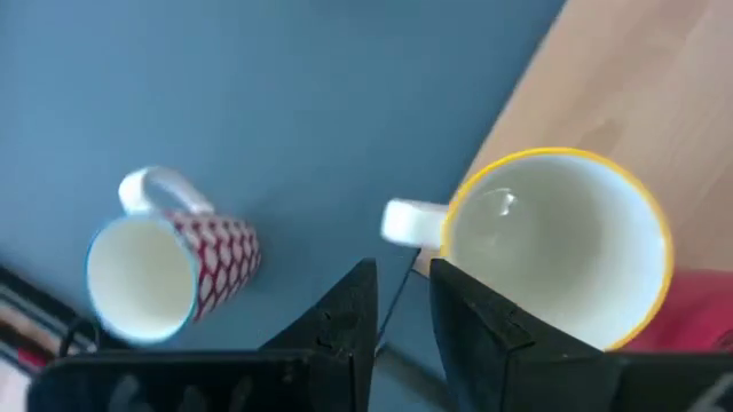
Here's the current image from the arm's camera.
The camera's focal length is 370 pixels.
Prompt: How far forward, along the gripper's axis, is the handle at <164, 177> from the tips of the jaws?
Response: 16.3 cm

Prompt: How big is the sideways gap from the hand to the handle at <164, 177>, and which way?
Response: left 16.0 cm

